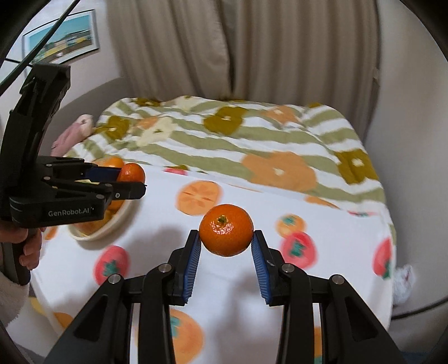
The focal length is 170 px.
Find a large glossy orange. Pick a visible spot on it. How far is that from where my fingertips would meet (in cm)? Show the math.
Where the fingertips would meet: pixel (225, 238), depth ≈ 12.9 cm
Large glossy orange: pixel (226, 228), depth ≈ 10.8 cm
Forward = object depth - fingertip depth = 10.8 - 12.9 = -2.1 cm
Right of the fingertips ≈ 0.0 cm
Down from the fingertips ≈ -1.3 cm
Total distance = √(forward² + right² + down²) = √((-2.1)² + 0.0² + (-1.3)²) = 2.5 cm
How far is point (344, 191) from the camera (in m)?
0.49
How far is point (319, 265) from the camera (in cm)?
20.4
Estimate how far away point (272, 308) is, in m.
0.17
